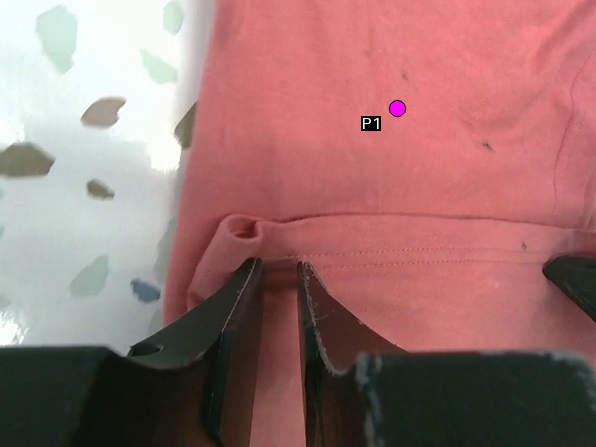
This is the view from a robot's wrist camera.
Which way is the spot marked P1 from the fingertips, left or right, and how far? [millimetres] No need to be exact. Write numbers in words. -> right: fifty-one millimetres
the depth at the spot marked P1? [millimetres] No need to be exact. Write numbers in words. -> one hundred seventy-four millimetres
